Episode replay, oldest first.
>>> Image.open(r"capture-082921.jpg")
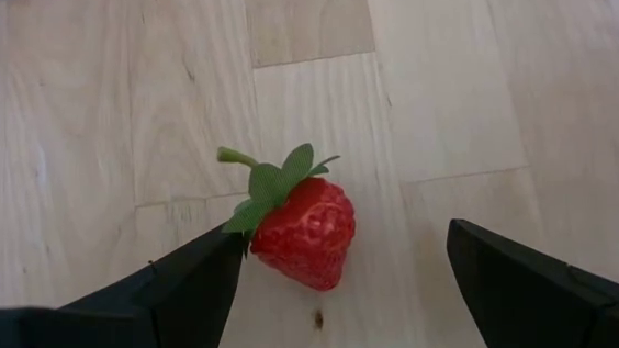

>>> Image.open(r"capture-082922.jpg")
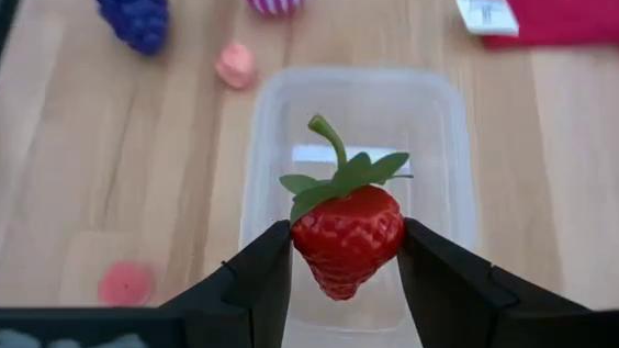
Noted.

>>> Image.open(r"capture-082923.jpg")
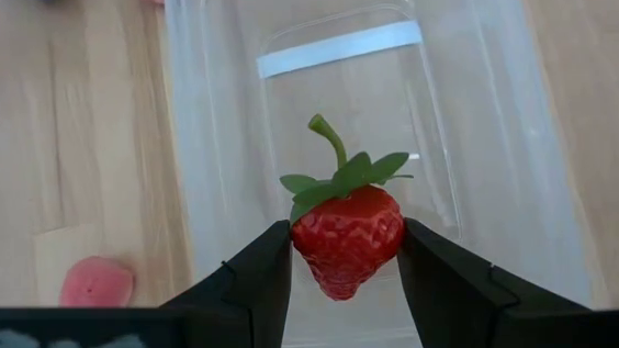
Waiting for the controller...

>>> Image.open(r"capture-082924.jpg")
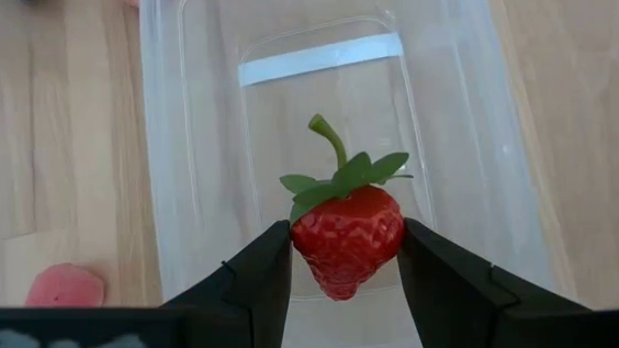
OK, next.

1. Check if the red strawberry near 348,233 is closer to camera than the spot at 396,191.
Yes.
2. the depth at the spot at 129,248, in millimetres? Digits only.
183
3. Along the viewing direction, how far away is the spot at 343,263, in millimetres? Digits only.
93
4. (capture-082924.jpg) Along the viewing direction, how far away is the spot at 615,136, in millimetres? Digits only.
151
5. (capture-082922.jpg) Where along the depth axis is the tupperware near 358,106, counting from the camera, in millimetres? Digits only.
264
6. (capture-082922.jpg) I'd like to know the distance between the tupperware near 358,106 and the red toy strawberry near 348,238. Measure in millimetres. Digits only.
187
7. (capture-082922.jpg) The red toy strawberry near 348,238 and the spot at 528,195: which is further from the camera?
spot at 528,195
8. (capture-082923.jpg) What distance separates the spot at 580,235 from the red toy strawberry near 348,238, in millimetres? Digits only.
123
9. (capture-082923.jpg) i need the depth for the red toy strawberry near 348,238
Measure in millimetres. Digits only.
90
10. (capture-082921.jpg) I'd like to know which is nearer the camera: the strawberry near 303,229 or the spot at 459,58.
strawberry near 303,229
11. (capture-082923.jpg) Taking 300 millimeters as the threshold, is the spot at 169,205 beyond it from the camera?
No.
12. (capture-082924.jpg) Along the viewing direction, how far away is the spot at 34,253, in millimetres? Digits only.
193
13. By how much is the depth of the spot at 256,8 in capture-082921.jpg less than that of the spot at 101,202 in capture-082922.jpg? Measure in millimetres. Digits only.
109
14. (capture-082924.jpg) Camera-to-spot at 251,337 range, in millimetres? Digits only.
60
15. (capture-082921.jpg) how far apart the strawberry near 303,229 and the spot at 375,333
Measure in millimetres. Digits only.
48
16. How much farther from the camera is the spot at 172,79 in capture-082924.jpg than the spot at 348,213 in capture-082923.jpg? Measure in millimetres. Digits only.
98
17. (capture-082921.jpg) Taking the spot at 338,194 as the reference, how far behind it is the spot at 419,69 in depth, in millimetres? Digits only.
28
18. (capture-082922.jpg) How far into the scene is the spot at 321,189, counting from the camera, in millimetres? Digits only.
101
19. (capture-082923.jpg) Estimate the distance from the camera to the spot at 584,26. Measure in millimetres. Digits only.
158
